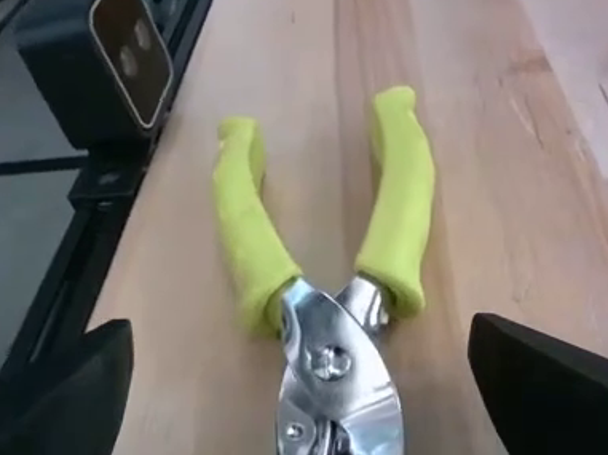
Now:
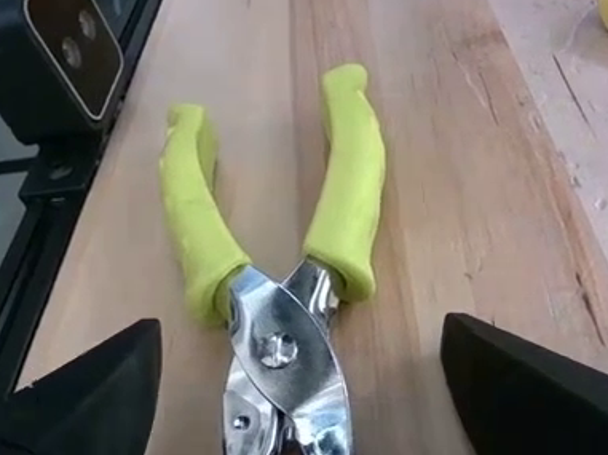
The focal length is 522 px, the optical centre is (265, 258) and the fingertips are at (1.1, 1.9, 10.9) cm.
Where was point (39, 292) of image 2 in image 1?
[87, 294]
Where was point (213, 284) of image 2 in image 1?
[265, 296]
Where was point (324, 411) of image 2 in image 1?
[377, 423]
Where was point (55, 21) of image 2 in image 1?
[113, 31]
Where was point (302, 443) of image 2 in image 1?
[354, 453]
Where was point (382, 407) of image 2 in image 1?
[434, 420]
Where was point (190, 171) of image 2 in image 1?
[243, 183]
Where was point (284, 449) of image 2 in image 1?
out of view
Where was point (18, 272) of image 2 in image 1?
[66, 273]
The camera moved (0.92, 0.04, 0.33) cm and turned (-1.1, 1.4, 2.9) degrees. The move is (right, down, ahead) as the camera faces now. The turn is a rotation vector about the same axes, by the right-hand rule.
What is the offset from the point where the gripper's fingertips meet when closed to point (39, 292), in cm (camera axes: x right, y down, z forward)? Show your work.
In image 1: (87, 294)
Lens distortion: small
Corrected for the turn = (87, 294) rotated by (1.1, -1.4, -2.9) degrees = (75, 294)
Disparity in x = 75 - 39 = 36 px
Pixels from centre = 75 - 265 = -190 px
Depth = (focal length * move right - pixels from centre * move ahead) / disparity = (522 * 0.92 - (-190) * 0.33) / 36 = (480.24 - (-62.7)) / 36 = 542.94 / 36 = 15.1 cm
Right of the camera = (x - centre x) * depth / focal length = (39 - 265) * 15.1 / 522 = -6.5 cm
Down from the camera = (y - centre y) * depth / focal length = (292 - 258) * 15.1 / 522 = 1.0 cm
From the fingertips = (right, down, depth) - fingertips = (-6.5, 1.0, 15.1) - (1.1, 1.9, 10.9) = (-7.6, -0.9, 4.2) cm
Is that point where the fingertips would close? no
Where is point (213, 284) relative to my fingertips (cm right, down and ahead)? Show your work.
In image 1: (265, 296)
Lens distortion: small
Corrected for the turn = (265, 296) rotated by (1.1, -1.4, -2.9) degrees = (254, 286)
Disparity in x = 254 - 213 = 41 px
Pixels from centre = 254 - 265 = -11 px
Depth = (focal length * move right - pixels from centre * move ahead) / disparity = (522 * 0.92 - (-11) * 0.33) / 41 = (480.24 - (-3.63)) / 41 = 483.87 / 41 = 11.8 cm
Right of the camera = (x - centre x) * depth / focal length = (213 - 265) * 11.8 / 522 = -1.2 cm
Down from the camera = (y - centre y) * depth / focal length = (284 - 258) * 11.8 / 522 = 0.6 cm
From the fingertips = (right, down, depth) - fingertips = (-1.2, 0.6, 11.8) - (1.1, 1.9, 10.9) = (-2.3, -1.3, 0.9) cm
Is that point where the fingertips would close? maybe
